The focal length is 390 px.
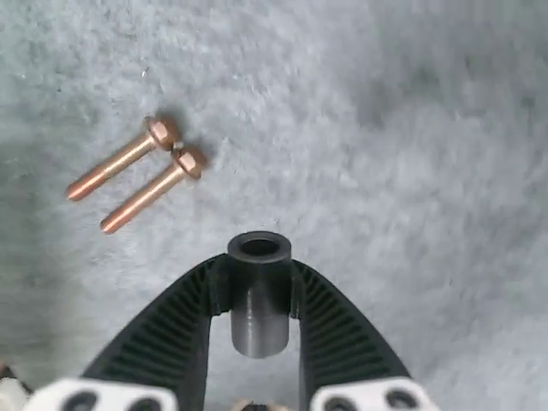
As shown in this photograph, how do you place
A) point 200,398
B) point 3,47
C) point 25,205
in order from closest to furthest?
point 200,398
point 3,47
point 25,205

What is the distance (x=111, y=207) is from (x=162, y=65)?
0.283 feet

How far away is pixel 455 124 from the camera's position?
0.20 m

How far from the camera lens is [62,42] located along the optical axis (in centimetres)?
19.2

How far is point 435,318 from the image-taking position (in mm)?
250

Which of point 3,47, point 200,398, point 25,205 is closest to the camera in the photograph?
point 200,398

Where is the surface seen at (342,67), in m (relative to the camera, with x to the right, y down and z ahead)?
(0.030, -0.070, 0.195)

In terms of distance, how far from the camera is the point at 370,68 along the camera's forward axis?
19.6 cm

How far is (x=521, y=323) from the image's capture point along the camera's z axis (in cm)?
25.1

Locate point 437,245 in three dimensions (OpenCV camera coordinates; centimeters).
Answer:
(9.2, 2.4, 23.1)

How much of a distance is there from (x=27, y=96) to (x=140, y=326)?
17.1 cm

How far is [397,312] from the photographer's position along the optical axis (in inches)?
9.80

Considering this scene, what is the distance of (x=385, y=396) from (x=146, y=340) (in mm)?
53

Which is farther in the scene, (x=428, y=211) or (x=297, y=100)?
(x=428, y=211)

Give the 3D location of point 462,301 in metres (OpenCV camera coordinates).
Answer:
(0.114, 0.061, 0.245)

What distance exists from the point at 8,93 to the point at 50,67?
0.093ft

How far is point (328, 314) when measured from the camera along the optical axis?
0.10 metres

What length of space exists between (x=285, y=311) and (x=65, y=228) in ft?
0.55

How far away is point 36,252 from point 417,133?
0.23 meters

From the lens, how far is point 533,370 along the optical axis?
265 millimetres

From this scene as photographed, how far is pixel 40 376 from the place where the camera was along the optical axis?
0.27 metres

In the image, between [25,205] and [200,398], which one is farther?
[25,205]

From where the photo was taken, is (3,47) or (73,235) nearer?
(3,47)
